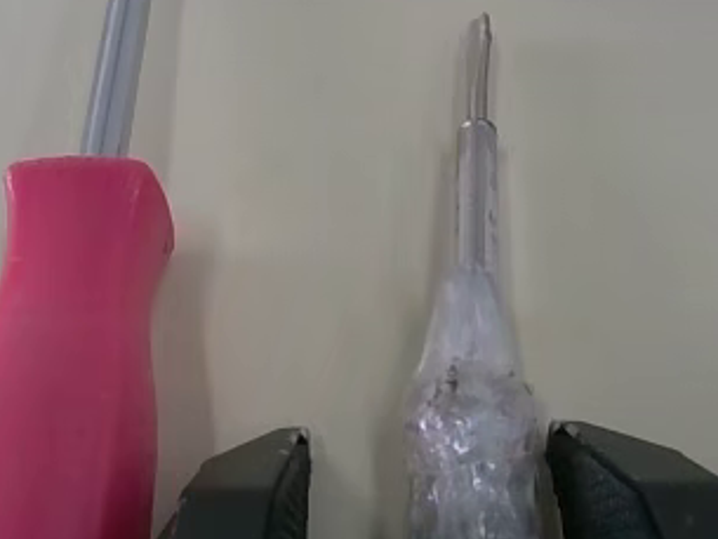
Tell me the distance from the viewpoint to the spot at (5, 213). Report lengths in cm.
About 11.9 cm
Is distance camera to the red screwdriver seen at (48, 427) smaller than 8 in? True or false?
True
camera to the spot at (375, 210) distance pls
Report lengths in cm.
About 12.0 cm
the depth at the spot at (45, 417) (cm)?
About 9.0 cm
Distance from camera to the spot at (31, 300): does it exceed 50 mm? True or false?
True
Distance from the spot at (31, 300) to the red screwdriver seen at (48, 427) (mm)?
About 16 mm
